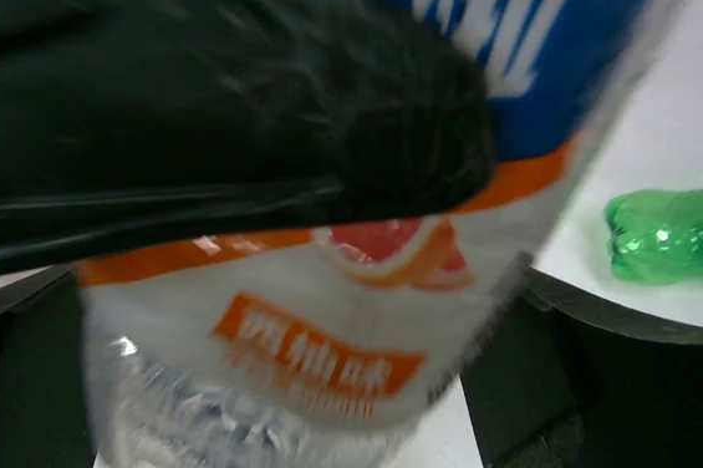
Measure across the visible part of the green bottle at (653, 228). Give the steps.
True span ~ 6.2 cm
Opposite edges: (653, 189), (653, 284)
Span in the image = 284 - 189 = 95 px
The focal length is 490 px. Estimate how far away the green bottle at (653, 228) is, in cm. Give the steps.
Distance from the camera = focal length * true span / span in the image = 490 * 6.2 / 95 = 32.0 cm
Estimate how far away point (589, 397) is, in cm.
6.9
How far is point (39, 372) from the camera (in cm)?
9.0
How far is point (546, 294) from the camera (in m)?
0.092
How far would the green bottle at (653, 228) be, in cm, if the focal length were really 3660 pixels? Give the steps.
Distance from the camera = focal length * true span / span in the image = 3660 * 6.2 / 95 = 238.9 cm
